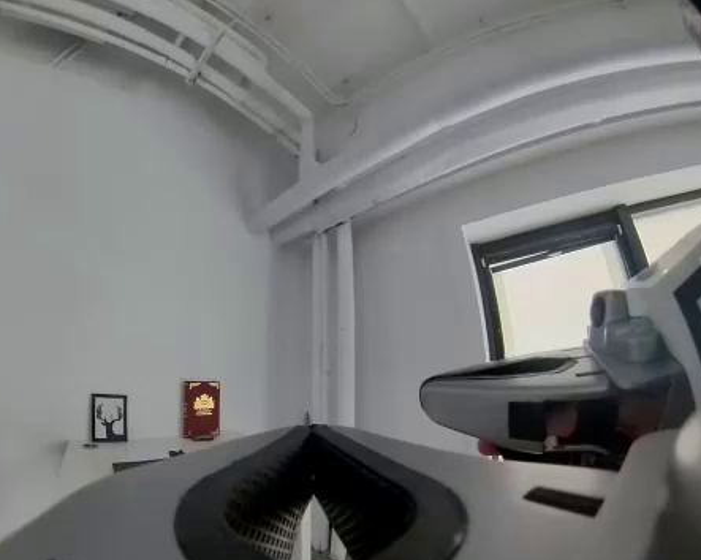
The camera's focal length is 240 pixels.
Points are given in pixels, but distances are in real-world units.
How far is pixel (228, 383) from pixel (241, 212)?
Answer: 1084 mm.
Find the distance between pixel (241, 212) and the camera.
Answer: 1455 mm.
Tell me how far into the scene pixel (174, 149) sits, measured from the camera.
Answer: 1124 mm.
